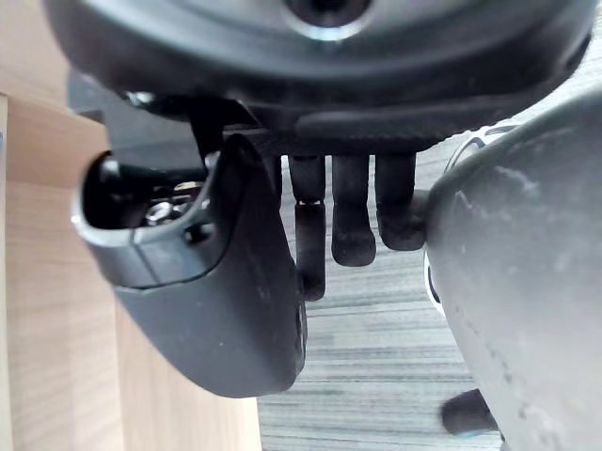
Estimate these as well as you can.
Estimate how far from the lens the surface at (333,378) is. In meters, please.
The range from the camera to the surface at (333,378) is 0.64 m.
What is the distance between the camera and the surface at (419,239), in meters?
The surface at (419,239) appears at a camera distance of 0.12 m.
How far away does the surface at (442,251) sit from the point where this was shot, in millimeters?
The camera is separated from the surface at (442,251) by 97 mm.
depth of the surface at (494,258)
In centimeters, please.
The camera is separated from the surface at (494,258) by 7 cm.
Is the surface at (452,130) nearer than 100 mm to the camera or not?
Yes.
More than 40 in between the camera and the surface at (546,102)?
No.
